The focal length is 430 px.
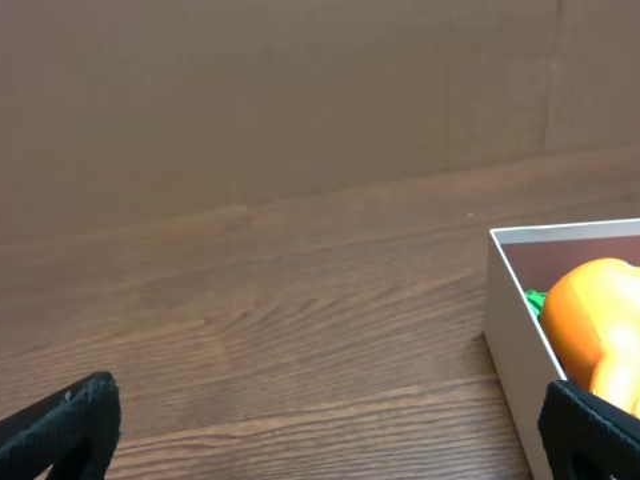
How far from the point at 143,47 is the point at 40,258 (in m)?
0.292

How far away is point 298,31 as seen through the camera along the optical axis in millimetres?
508

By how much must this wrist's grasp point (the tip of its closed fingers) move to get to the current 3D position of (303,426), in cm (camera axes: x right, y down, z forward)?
(-1.3, 8.9, 19.2)

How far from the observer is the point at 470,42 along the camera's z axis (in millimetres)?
534

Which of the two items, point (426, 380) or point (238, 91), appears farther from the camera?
point (238, 91)

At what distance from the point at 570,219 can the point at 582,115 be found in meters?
0.226

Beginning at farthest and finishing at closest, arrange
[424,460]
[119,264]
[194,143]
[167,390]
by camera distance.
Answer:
[194,143] > [119,264] > [167,390] > [424,460]

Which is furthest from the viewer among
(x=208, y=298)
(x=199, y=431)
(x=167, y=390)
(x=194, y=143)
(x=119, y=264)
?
(x=194, y=143)

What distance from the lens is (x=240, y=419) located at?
299mm

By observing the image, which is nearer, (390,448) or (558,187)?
(390,448)

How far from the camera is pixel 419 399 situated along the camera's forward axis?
29.1 cm

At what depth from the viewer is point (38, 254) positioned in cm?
56.8

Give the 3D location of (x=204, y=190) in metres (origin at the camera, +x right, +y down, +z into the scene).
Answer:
(-0.156, -0.068, 0.593)

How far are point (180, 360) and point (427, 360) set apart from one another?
198 millimetres

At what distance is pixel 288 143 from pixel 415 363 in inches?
13.94

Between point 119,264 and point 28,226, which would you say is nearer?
point 119,264

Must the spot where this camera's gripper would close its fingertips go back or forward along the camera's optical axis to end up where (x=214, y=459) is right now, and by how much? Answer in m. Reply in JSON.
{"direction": "forward", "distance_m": 0.179}

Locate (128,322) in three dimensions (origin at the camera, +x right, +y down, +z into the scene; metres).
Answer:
(-0.181, 0.078, 0.414)

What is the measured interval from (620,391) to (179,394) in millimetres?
281

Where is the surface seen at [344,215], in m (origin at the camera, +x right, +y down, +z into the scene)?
(0.031, -0.031, 0.541)

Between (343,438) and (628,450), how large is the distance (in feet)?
0.754

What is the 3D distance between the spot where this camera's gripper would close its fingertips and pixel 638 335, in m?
0.195

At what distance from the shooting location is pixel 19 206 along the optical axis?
1.906ft

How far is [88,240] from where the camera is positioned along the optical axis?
0.583 m

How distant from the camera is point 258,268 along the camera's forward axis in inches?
18.25

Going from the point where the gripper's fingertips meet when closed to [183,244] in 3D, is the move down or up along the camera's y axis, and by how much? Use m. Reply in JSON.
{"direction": "up", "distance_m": 0.028}

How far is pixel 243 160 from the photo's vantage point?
58.0 cm
